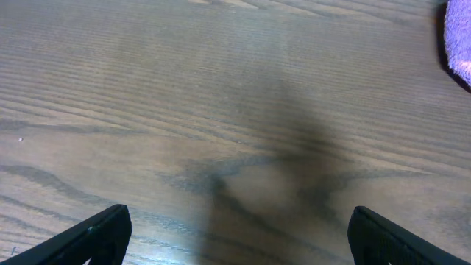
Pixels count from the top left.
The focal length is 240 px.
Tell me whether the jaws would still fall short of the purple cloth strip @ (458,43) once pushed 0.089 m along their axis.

yes

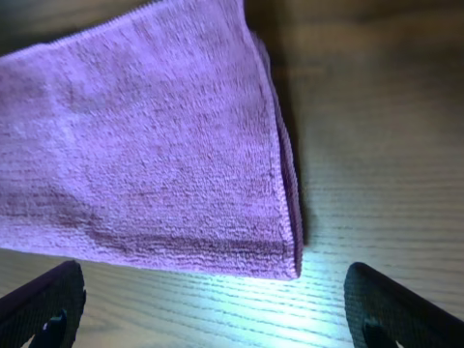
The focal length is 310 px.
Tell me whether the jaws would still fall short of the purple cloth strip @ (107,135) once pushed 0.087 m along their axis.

yes

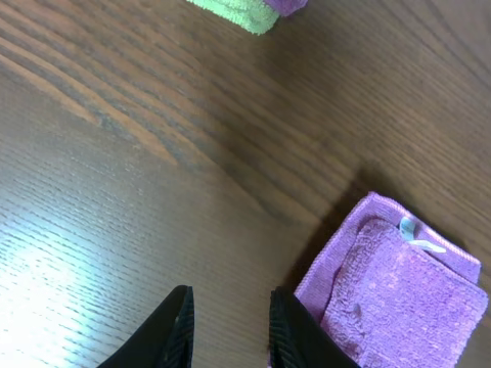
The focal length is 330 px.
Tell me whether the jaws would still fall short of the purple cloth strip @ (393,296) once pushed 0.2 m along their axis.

no

